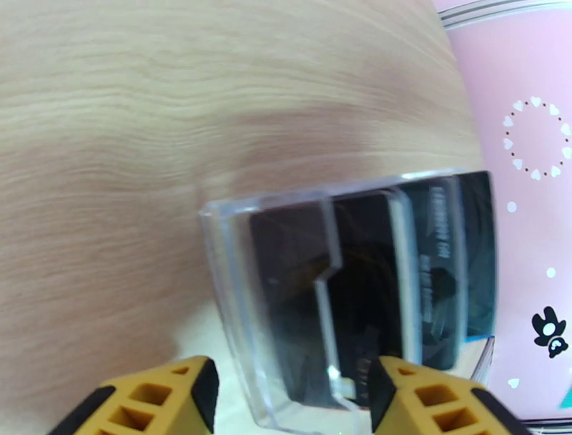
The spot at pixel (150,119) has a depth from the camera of 3.8 inches.
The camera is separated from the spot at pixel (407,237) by 3.6 inches.
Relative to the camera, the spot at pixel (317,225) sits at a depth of 3.8 inches.
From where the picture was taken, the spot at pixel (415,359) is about 3.7 inches away.
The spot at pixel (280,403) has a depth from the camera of 5.0 inches.
